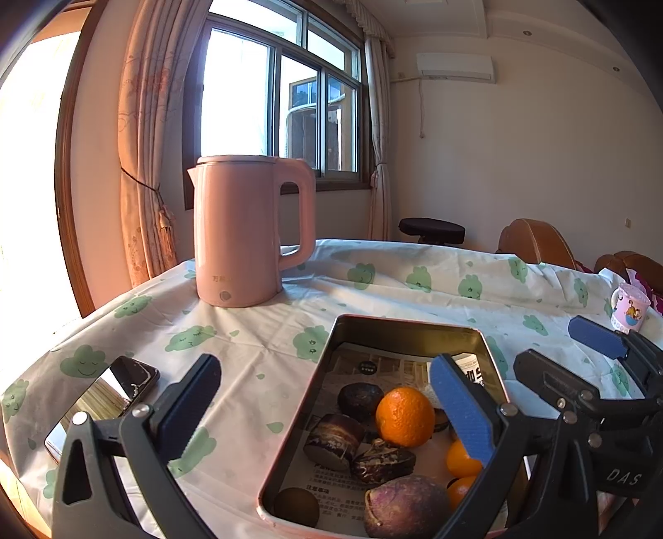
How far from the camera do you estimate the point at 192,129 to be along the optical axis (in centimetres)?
81.1

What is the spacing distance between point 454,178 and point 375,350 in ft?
8.056

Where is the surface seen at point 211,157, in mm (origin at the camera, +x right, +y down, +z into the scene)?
(-149, -166, 280)

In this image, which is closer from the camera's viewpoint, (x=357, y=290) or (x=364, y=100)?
(x=357, y=290)

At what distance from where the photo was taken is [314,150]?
1.690m

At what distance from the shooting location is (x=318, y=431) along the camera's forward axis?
0.141 meters

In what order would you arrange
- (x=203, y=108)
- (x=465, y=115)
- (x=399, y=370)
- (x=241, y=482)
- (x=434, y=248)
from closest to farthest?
(x=241, y=482) < (x=399, y=370) < (x=434, y=248) < (x=203, y=108) < (x=465, y=115)

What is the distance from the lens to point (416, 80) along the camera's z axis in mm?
1849

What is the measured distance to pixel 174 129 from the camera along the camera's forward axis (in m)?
0.716

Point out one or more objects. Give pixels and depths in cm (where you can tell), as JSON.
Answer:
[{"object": "brown round fruit", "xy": [296, 503]}, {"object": "bench", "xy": [265, 331], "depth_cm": 29.5}, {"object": "pink kettle", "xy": [245, 231], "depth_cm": 32.4}, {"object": "phone", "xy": [103, 398]}, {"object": "small cup", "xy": [630, 309]}, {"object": "metal tin", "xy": [323, 373]}]

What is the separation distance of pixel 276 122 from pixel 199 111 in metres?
0.543

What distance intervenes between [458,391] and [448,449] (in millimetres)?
117

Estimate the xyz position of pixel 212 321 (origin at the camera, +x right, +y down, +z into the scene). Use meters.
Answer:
(-0.146, 0.050, 0.308)

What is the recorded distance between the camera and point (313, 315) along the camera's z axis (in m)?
0.330

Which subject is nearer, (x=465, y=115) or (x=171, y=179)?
(x=171, y=179)

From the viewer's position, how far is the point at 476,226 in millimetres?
2121

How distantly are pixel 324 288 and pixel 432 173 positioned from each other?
7.745ft

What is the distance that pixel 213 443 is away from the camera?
15.1 cm
